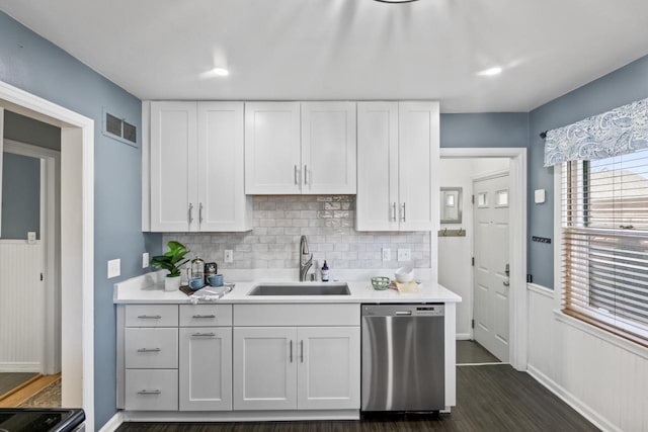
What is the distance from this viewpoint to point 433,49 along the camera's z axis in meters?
2.00

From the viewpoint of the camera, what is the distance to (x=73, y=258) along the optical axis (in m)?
2.16

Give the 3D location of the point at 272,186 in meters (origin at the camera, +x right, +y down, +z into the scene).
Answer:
(-0.42, -0.24, 2.88)

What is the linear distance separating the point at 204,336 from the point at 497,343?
2976 millimetres

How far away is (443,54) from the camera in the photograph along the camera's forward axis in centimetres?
207

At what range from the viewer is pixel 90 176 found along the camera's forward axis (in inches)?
87.7

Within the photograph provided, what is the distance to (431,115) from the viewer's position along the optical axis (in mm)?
2883

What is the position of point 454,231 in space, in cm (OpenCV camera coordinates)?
(157, 18, 421)

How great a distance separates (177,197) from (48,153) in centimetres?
133

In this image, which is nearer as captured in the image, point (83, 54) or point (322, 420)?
point (83, 54)

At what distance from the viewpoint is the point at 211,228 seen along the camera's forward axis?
288 cm

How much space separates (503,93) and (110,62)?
9.22 ft

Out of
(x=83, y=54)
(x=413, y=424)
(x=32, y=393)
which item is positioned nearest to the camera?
(x=83, y=54)

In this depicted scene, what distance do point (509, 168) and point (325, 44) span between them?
7.84ft

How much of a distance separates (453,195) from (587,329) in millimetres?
2029

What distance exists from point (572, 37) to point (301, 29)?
4.79ft

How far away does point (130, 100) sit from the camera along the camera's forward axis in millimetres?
2701

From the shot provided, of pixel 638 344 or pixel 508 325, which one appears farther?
pixel 508 325

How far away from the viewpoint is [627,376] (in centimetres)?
219

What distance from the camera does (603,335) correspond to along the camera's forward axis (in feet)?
7.77

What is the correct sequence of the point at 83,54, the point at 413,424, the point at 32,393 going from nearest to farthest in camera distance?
the point at 83,54 < the point at 413,424 < the point at 32,393

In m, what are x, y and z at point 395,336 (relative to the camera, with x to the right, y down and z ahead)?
(0.52, 0.87, 2.52)
